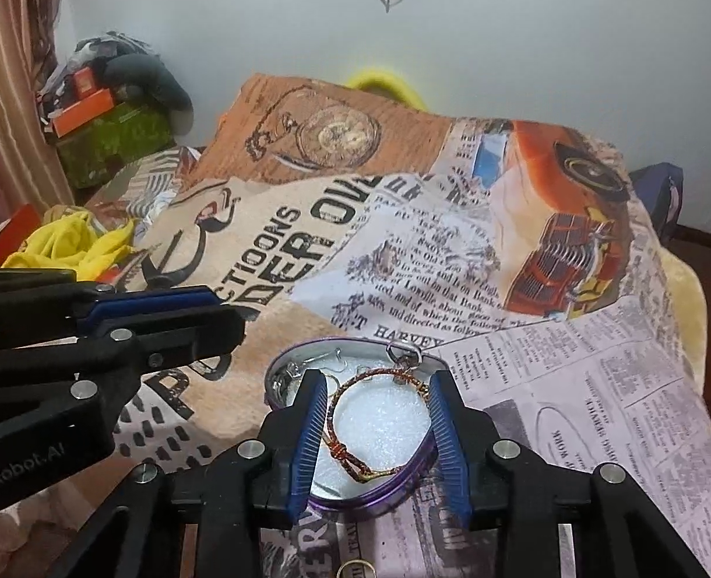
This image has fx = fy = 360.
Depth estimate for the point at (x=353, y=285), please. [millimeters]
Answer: 250mm.
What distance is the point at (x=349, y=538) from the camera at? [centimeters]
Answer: 14.4cm.
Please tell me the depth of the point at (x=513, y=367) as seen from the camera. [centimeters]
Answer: 20.7cm.
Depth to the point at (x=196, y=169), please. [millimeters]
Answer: 547mm.
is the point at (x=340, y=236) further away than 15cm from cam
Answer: Yep.
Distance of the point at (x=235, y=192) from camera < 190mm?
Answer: Nope.
